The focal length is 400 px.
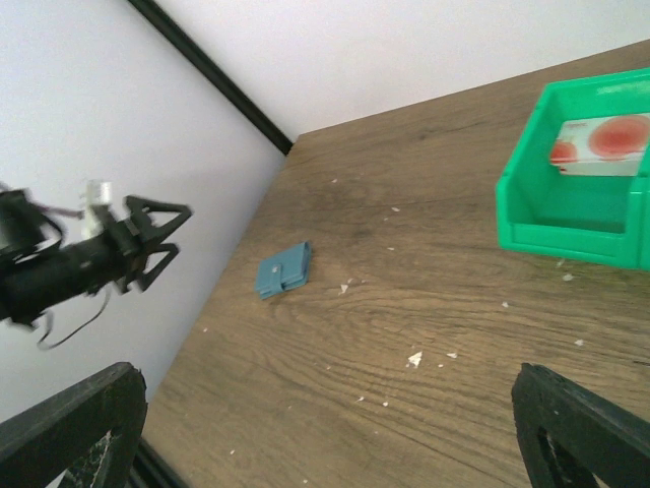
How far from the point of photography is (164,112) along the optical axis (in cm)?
80.6

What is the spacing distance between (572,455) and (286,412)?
0.478 metres

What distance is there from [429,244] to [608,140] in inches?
8.62

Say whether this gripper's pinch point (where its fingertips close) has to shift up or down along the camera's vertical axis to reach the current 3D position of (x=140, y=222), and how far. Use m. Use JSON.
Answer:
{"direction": "up", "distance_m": 0.059}

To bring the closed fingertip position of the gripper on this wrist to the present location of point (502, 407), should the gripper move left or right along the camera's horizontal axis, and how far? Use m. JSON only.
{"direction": "right", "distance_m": 0.161}

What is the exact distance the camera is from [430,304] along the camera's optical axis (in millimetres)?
464

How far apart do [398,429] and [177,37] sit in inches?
31.99

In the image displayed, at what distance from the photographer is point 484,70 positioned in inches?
23.62

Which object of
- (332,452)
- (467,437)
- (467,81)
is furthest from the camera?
(467,81)

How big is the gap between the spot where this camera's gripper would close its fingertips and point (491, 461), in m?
0.322

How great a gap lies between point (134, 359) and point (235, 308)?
0.245 m

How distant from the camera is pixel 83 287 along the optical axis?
434 millimetres

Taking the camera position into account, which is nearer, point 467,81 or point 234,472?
point 234,472

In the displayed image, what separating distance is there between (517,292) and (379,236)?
222 millimetres

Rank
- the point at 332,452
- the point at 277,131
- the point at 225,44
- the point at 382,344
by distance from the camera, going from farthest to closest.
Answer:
the point at 277,131, the point at 225,44, the point at 382,344, the point at 332,452

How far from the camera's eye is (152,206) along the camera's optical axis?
1.560 feet

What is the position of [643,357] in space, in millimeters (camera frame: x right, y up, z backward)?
(255, -90, -312)

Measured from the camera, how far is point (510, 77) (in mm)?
591

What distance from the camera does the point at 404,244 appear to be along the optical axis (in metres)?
0.541

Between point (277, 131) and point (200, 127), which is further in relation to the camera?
point (277, 131)

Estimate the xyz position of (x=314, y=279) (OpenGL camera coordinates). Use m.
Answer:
(-0.014, -0.055, -0.624)

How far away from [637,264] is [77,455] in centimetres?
39.3

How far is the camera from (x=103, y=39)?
728mm

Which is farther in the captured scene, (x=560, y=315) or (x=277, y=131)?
(x=277, y=131)

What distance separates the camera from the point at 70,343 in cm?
70.2

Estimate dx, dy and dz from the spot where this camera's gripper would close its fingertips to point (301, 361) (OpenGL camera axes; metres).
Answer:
(-0.032, -0.127, -0.450)

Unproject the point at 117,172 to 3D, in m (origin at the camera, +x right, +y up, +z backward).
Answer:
(-0.392, 0.136, -0.749)
